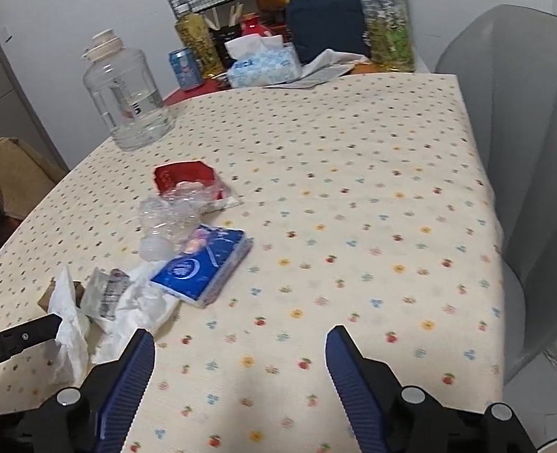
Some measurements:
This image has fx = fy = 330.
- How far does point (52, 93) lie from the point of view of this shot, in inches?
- 52.0 inches from the camera.
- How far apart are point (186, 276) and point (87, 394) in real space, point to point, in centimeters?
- approx 17.6 centimeters
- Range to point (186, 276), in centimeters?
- Roughly 24.1 centimeters from the viewpoint.
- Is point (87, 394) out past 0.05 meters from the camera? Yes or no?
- Yes
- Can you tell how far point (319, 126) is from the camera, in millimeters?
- About 424 millimeters from the camera.
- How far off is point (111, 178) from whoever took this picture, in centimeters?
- 47.7 centimeters or so.
